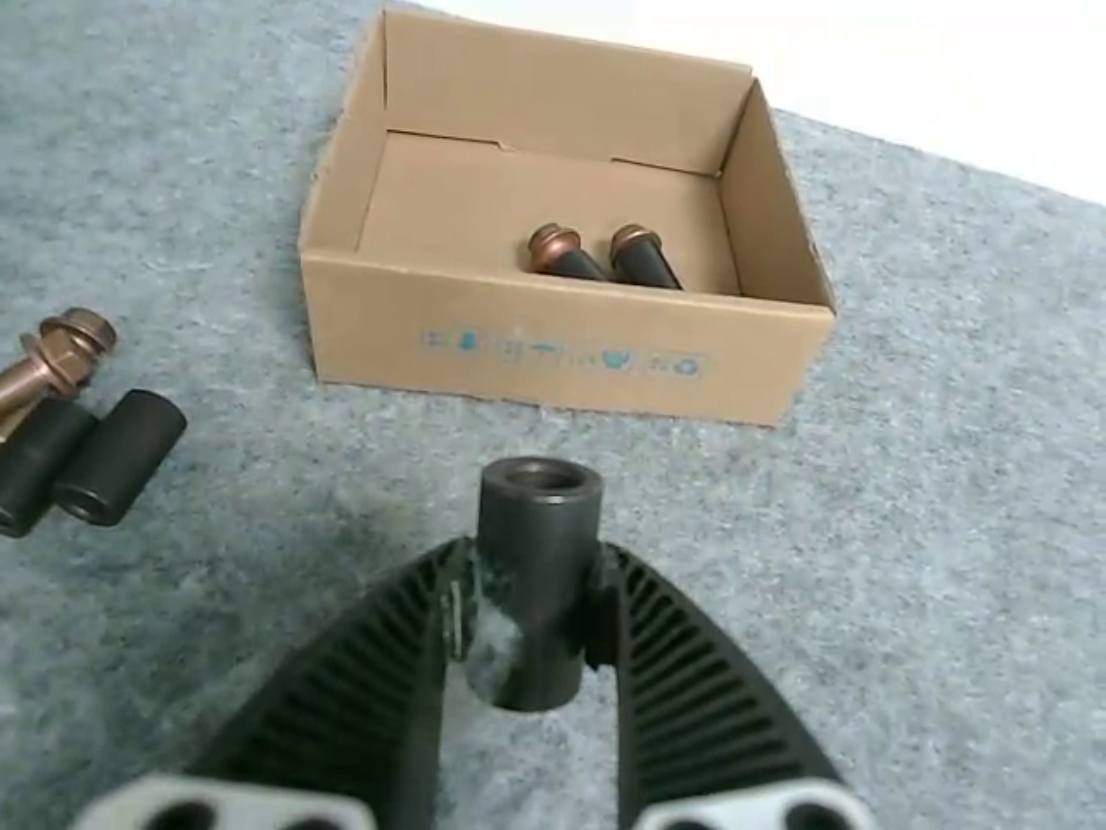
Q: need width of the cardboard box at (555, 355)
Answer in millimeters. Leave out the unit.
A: 154
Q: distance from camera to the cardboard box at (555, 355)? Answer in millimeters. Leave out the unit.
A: 231
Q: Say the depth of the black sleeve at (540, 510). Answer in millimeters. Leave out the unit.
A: 117
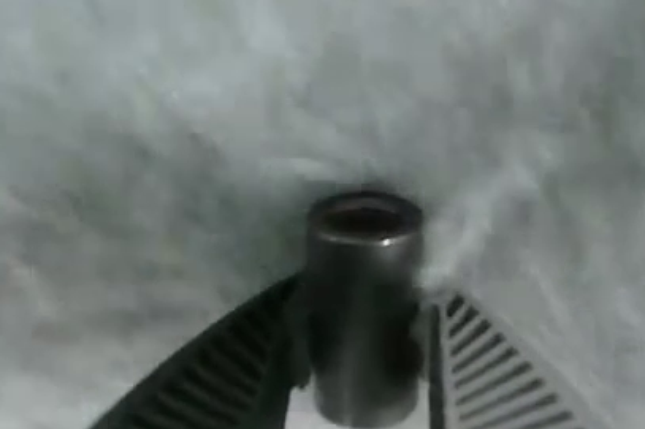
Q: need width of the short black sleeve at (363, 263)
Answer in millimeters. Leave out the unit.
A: 19
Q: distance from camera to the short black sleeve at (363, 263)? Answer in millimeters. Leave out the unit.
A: 102
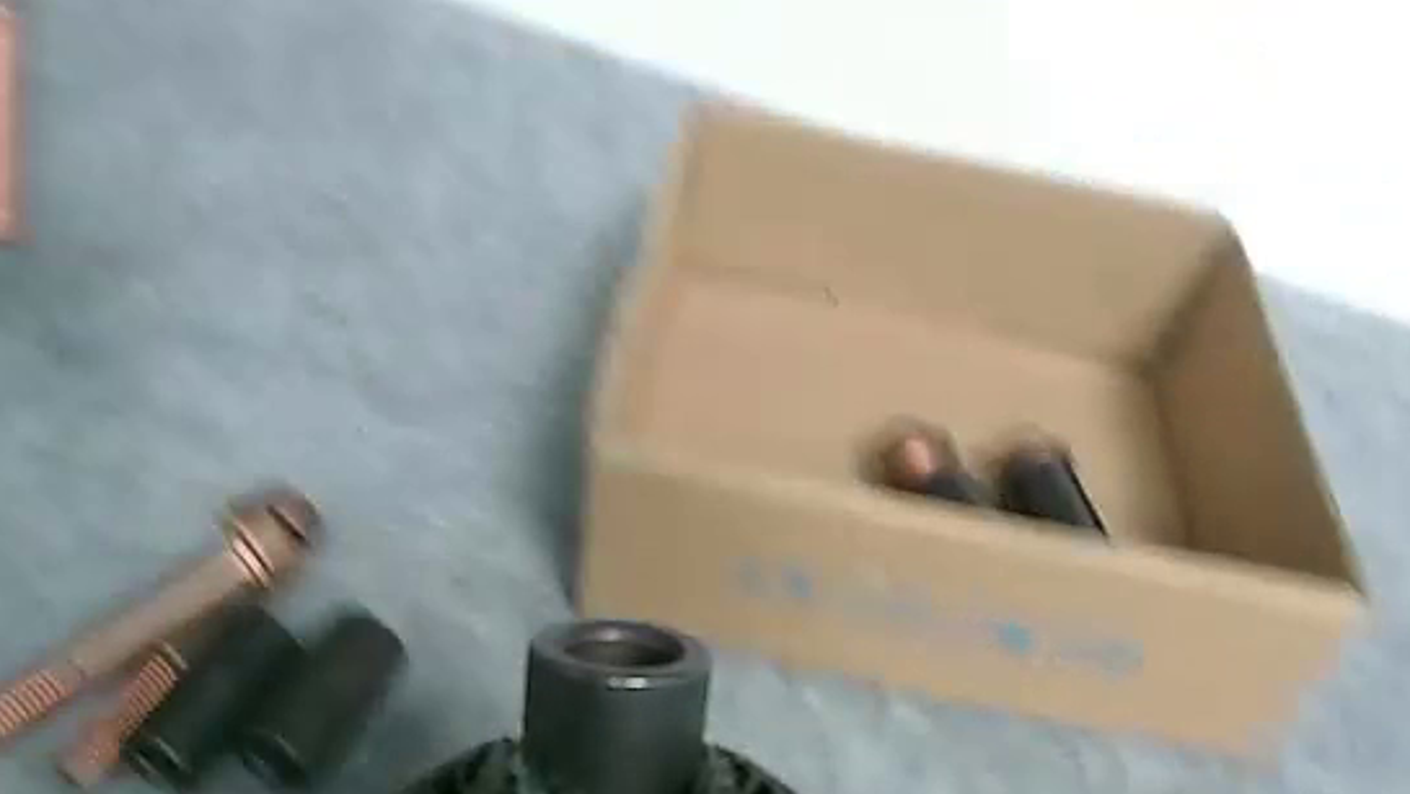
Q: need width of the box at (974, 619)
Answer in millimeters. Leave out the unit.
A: 155
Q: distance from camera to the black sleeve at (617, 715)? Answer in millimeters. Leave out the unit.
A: 117
